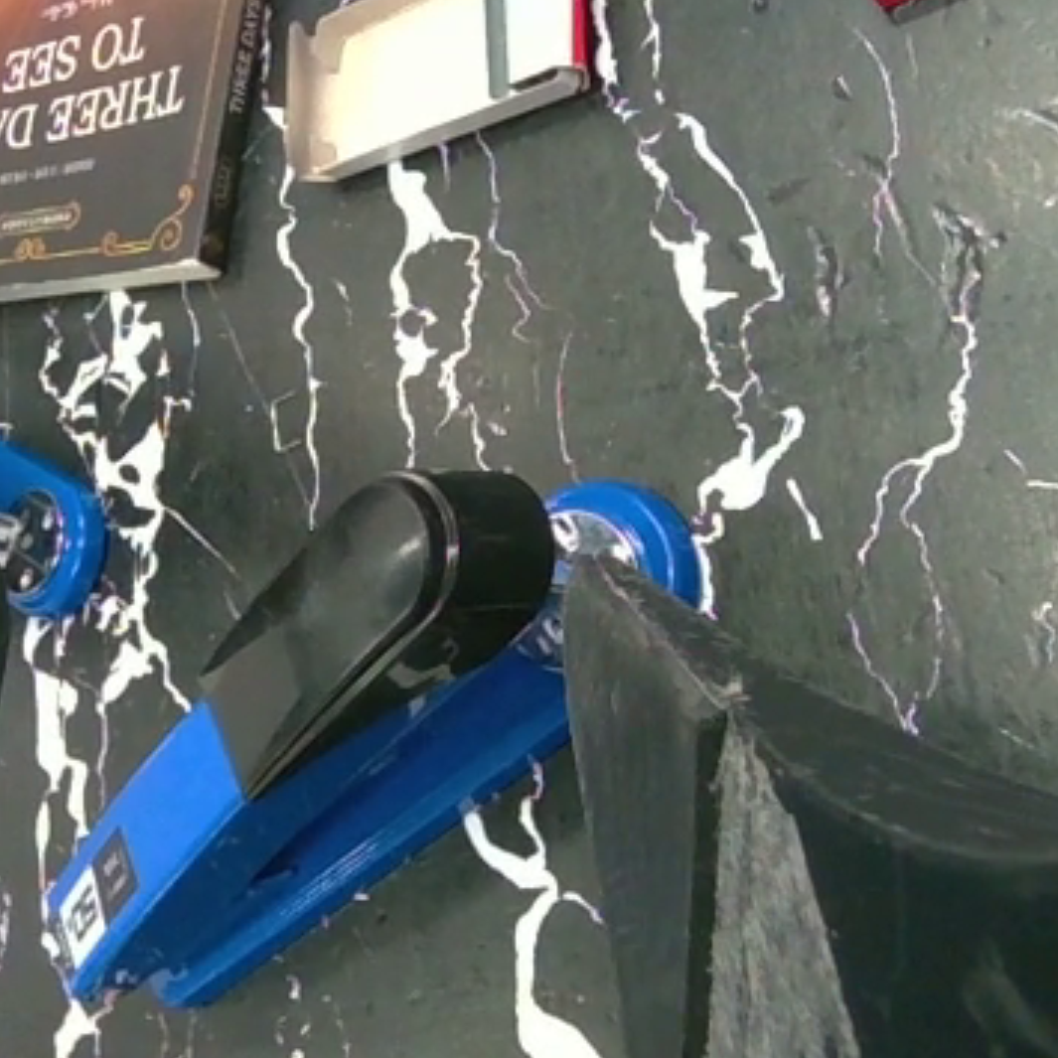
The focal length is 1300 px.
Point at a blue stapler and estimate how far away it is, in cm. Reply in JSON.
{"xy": [374, 716], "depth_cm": 20.3}
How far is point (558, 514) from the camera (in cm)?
23.5
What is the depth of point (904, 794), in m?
0.076
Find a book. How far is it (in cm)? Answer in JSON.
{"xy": [84, 52], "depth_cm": 37.2}
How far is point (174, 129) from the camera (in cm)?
33.5
